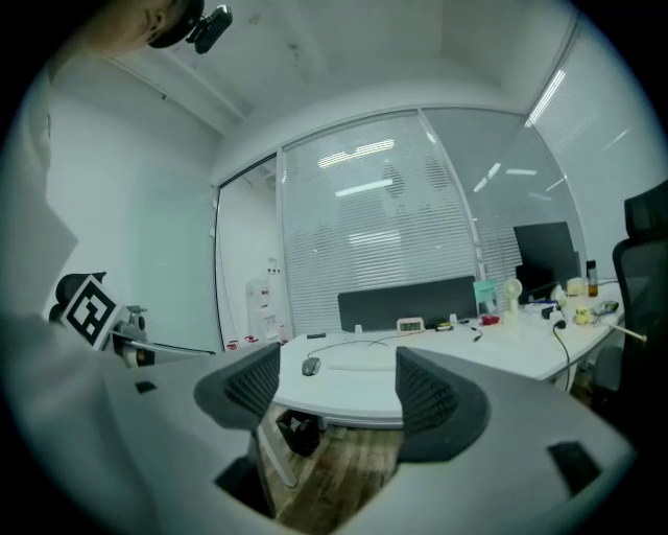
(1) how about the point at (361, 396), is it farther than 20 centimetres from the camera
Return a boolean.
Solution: true
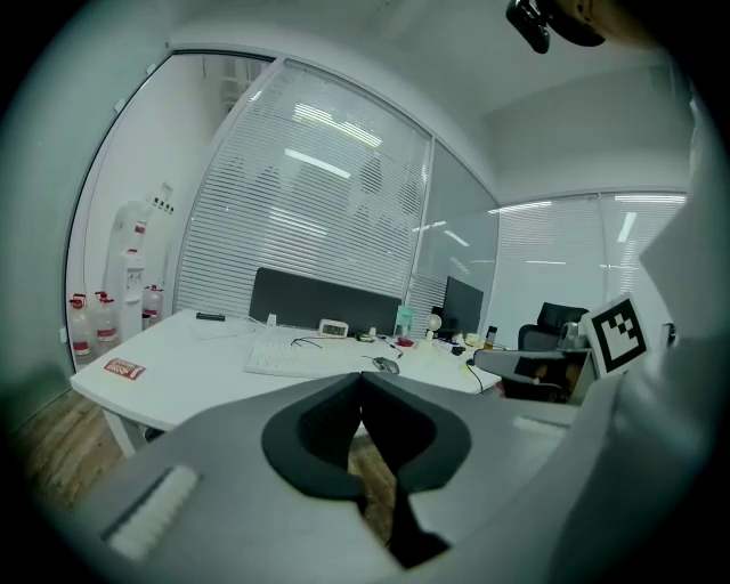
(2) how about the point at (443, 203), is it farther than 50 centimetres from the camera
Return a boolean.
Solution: true
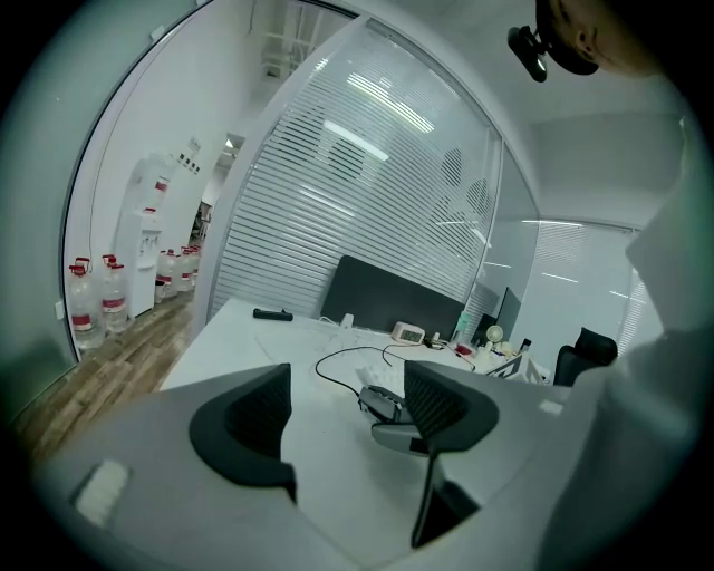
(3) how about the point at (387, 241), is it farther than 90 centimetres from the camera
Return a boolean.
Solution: false
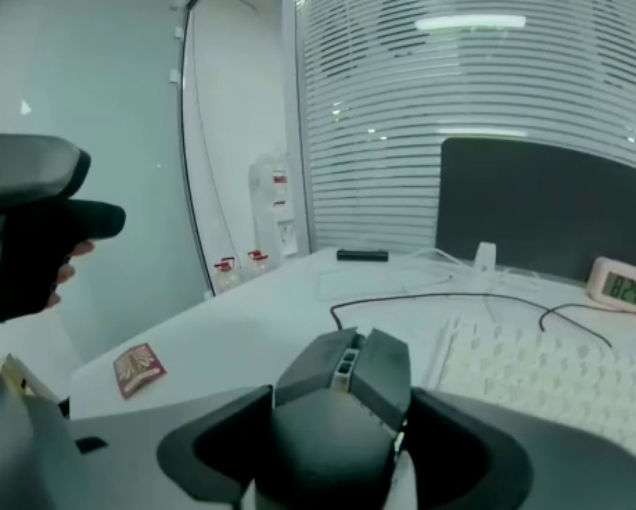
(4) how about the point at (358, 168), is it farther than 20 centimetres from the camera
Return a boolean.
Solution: true
